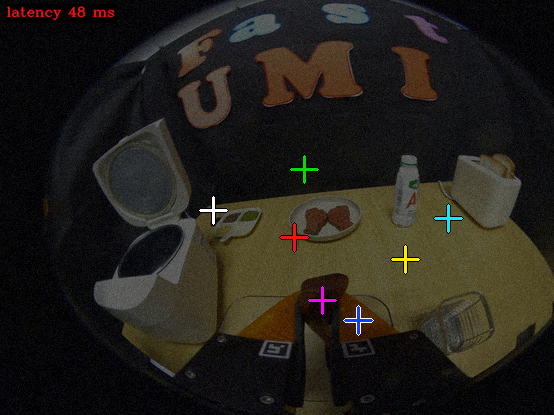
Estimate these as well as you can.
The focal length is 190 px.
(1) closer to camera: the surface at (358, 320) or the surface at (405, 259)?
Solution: The surface at (358, 320)
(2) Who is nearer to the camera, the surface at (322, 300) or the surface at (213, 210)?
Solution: The surface at (322, 300)
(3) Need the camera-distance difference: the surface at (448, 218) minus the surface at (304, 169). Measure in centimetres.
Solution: -43.3 cm
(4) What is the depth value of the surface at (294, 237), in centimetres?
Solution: 48.8 cm
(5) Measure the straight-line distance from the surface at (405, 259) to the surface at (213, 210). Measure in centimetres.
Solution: 78.9 cm
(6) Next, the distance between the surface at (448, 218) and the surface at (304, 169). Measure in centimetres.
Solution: 59.4 cm
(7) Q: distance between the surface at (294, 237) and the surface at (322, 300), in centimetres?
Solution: 39.5 cm
